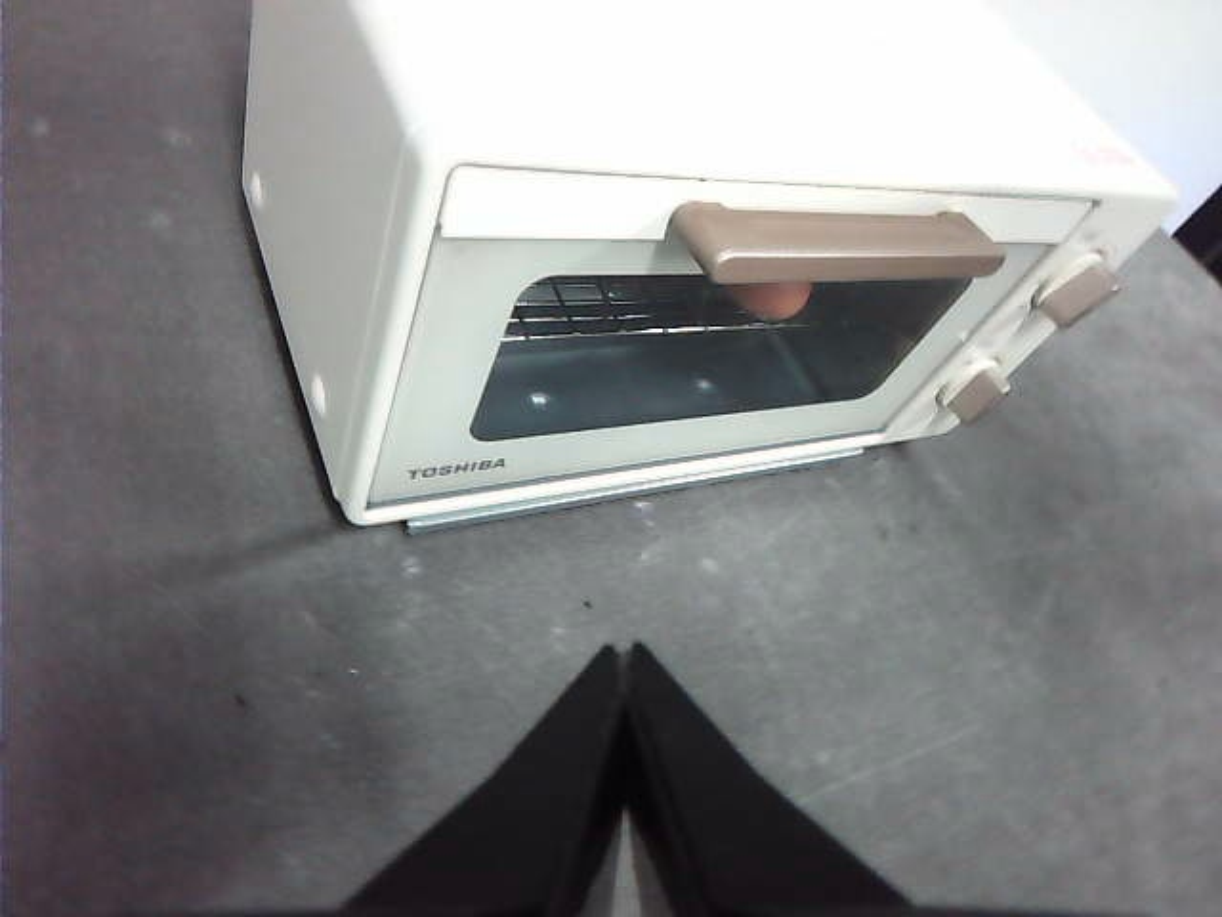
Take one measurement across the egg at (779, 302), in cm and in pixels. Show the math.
Real span ≈ 2.9 cm
Edge pixels: (737, 302), (806, 302)
Apparent span = 806 - 737 = 69 px
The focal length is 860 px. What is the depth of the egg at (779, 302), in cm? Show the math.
Depth = focal length × real span / apparent span = 860 × 2.9 / 69 = 36.1 cm
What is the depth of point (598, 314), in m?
0.50
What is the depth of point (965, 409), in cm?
47.3
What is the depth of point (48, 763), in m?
0.28
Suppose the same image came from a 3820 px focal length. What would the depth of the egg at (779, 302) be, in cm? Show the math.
Depth = focal length × real span / apparent span = 3820 × 2.9 / 69 = 160.6 cm
